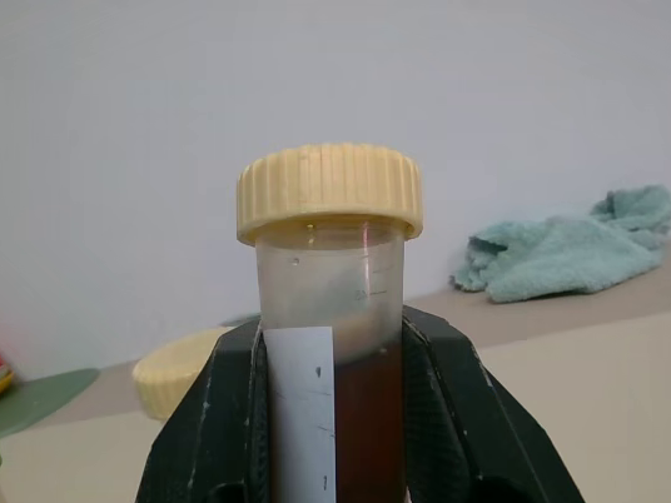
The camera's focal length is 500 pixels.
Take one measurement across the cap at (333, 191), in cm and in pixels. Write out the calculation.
True size ~ 3.1 cm
Edges: (237, 195), (421, 189)
Size in the image = sqrt((421 - 237)**2 + (195 - 189)**2) = 184 px
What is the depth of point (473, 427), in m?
0.06
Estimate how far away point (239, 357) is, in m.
0.08
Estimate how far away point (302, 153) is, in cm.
7.6
